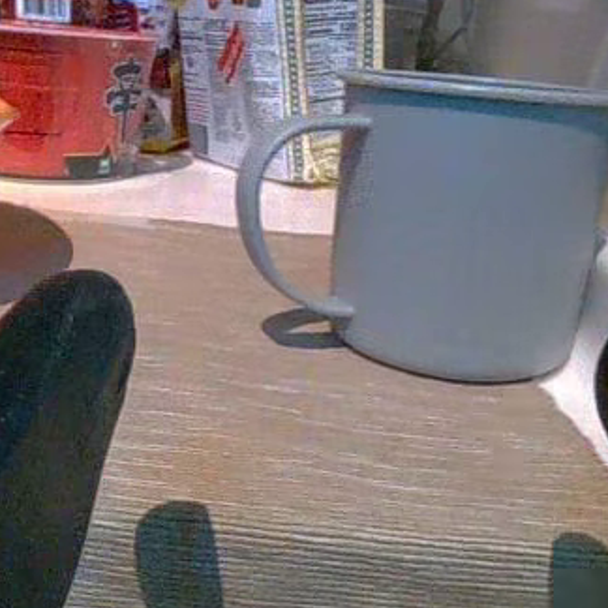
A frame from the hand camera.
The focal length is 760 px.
Edge to edge, the mug spans 10 centimeters.
